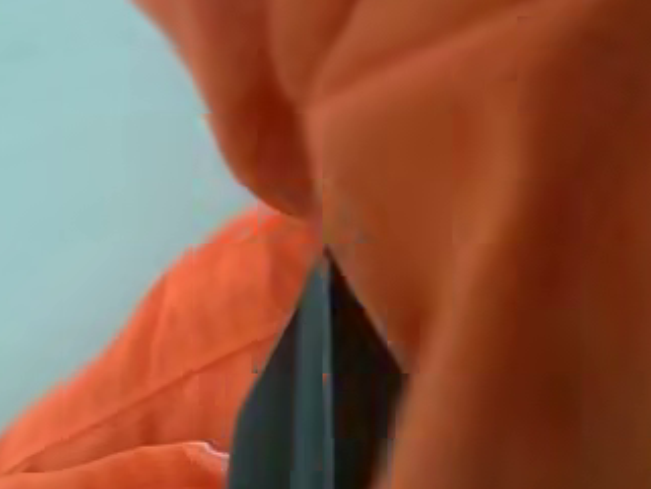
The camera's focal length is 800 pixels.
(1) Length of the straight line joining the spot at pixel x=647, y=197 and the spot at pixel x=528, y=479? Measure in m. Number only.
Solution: 0.027
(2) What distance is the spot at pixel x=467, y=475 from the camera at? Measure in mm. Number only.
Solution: 70
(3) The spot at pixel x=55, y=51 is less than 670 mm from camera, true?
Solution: yes
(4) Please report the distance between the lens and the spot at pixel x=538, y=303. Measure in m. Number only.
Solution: 0.070
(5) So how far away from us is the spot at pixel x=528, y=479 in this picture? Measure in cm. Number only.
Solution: 6.8
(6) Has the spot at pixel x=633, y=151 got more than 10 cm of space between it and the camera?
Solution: no
